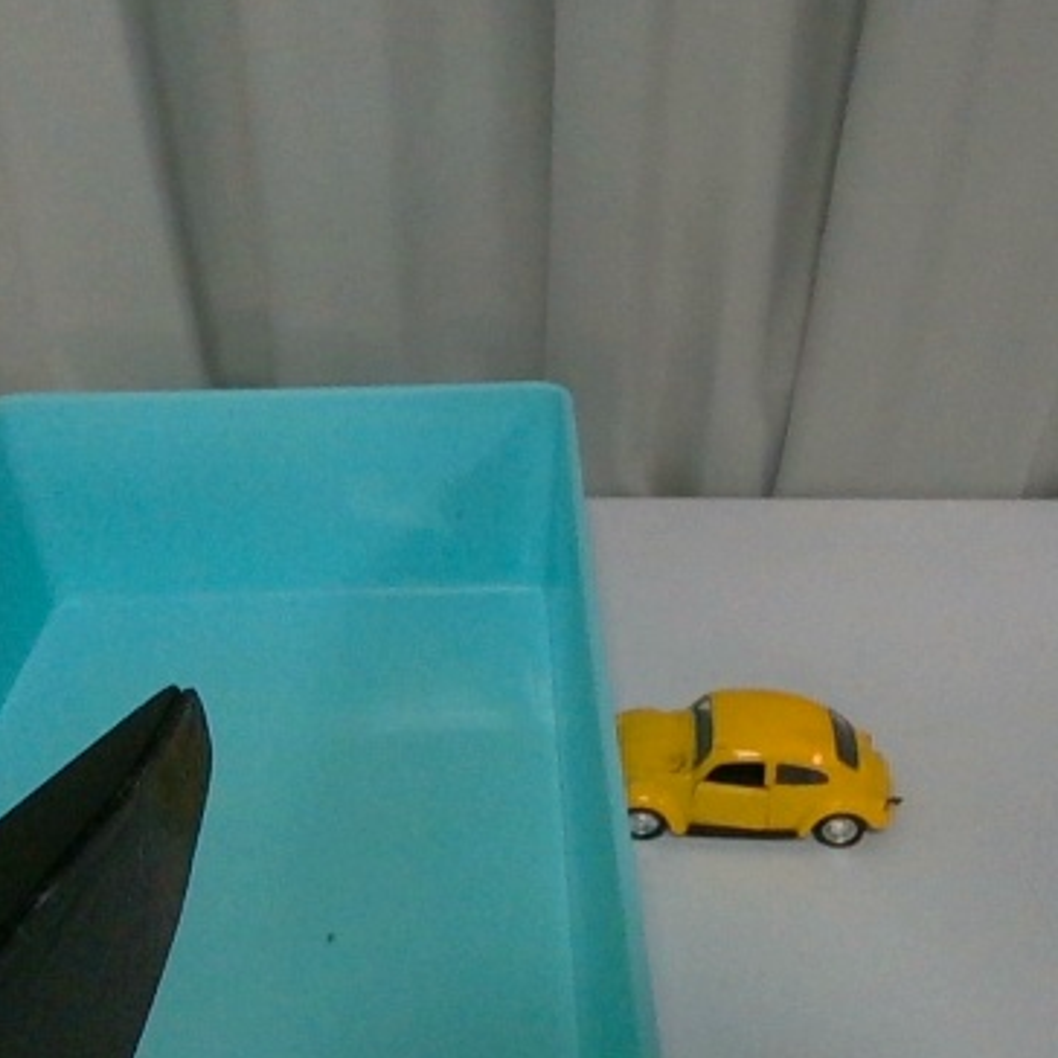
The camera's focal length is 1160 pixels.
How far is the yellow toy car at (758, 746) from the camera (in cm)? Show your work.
Actual size ≈ 4.8 cm
Endpoints: (755, 832), (761, 689)
Size in the image = √((761 - 755)² + (832 - 689)²) = 143 px
Distance = focal length × actual size / size in the image = 1160 × 4.8 / 143 = 38.9 cm
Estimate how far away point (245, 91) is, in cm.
47.0
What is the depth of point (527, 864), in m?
0.39
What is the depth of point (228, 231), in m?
0.51
